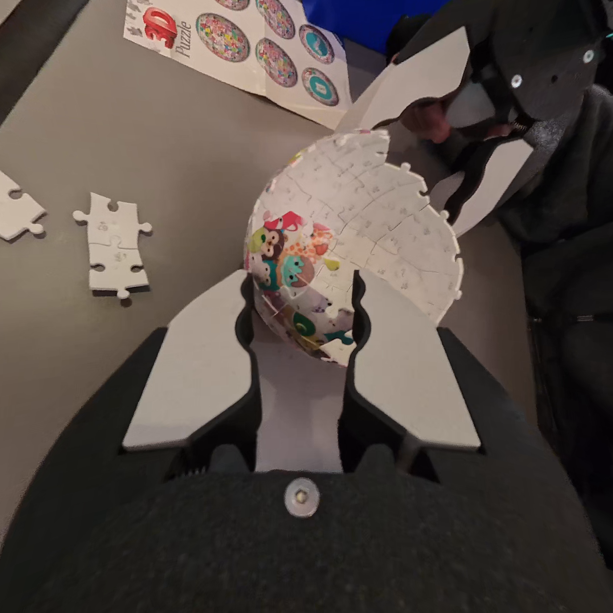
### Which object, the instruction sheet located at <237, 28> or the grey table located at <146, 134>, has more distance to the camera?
The instruction sheet.

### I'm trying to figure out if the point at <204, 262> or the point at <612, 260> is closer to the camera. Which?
The point at <204, 262>.

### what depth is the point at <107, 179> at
7.0 inches.

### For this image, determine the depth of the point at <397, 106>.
6.5 inches.

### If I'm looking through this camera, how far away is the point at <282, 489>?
2.0 inches.

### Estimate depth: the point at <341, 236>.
7.8 inches.

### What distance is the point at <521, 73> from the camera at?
6.3 inches.

